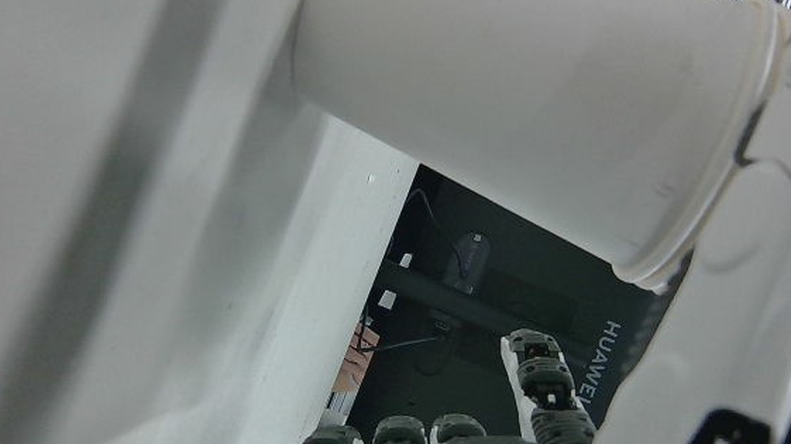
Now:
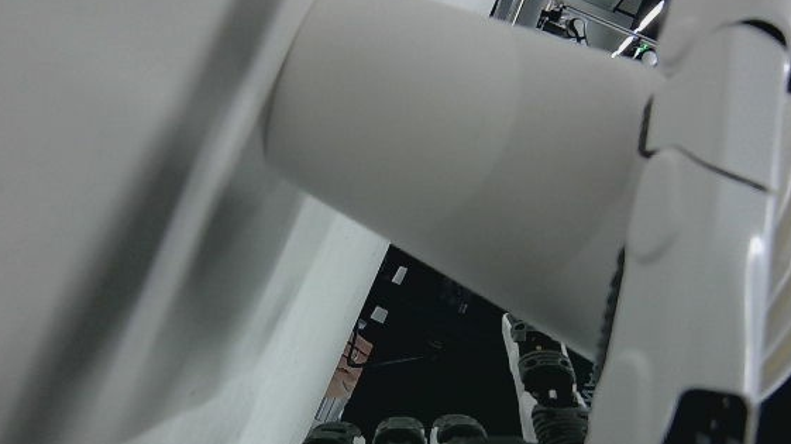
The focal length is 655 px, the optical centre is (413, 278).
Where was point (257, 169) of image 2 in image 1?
[283, 94]
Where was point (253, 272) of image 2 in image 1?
[278, 206]
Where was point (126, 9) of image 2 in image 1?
out of view
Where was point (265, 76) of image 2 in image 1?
out of view
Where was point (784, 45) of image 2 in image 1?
out of view
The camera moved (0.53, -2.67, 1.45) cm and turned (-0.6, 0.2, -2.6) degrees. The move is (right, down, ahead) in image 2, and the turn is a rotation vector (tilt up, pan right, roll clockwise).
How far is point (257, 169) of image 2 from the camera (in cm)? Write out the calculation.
Match in image 1: (283, 94)
Lens distortion: small
Corrected for the turn = (283, 94) rotated by (0.6, -0.2, 2.6) degrees = (289, 81)
Disparity in y = 81 - 169 = -88 px
Pixels from centre = 81 - 278 = -197 px
Depth = (focal length × move down - pixels from centre × move ahead) / disparity = (655 × (-2.67) - (-197) × 1.45) / (-88) = (-1748.85 - (-285.65)) / (-88) = -1463.2 / (-88) = 16.6 cm
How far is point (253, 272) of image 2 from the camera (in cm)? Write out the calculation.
Match in image 1: (278, 206)
Lens distortion: small
Corrected for the turn = (278, 206) rotated by (0.6, -0.2, 2.6) degrees = (279, 193)
Disparity in y = 193 - 272 = -79 px
Pixels from centre = 193 - 278 = -85 px
Depth = (focal length × move down - pixels from centre × move ahead) / disparity = (655 × (-2.67) - (-85) × 1.45) / (-79) = (-1748.85 - (-123.25)) / (-79) = -1625.6 / (-79) = 20.6 cm
